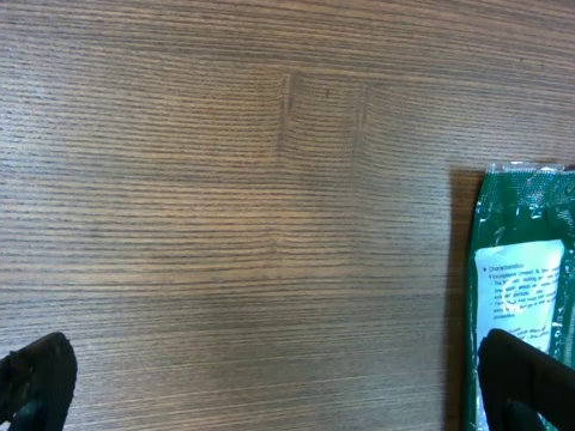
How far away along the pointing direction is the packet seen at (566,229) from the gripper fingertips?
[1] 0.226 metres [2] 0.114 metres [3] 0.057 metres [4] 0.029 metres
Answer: [2] 0.114 metres
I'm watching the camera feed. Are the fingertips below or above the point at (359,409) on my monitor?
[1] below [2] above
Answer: [2] above
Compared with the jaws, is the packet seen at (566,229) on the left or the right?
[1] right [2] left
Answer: [1] right
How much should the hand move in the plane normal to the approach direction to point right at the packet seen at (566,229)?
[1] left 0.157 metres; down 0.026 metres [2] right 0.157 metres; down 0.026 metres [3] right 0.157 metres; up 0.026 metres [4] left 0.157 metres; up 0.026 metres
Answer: [2] right 0.157 metres; down 0.026 metres
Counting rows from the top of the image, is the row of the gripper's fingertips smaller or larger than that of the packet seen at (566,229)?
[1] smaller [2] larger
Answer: [2] larger
